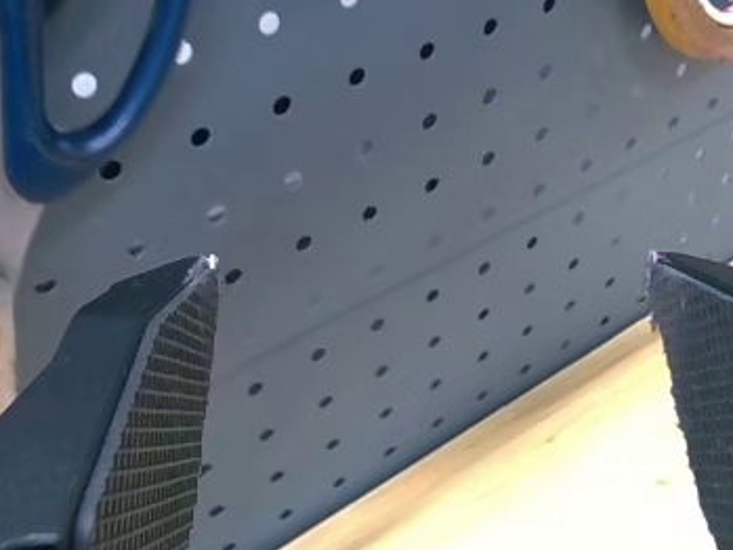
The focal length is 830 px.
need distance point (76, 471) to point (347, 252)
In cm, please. 18.9 centimeters.
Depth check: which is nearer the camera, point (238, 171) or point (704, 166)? Point (238, 171).
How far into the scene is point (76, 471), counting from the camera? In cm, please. 6.5 centimeters.
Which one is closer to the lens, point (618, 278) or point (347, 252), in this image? Point (347, 252).
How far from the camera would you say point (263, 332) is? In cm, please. 25.3 centimeters.
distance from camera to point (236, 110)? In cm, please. 20.1 centimeters.
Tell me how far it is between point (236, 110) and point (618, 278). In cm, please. 21.3 centimeters.
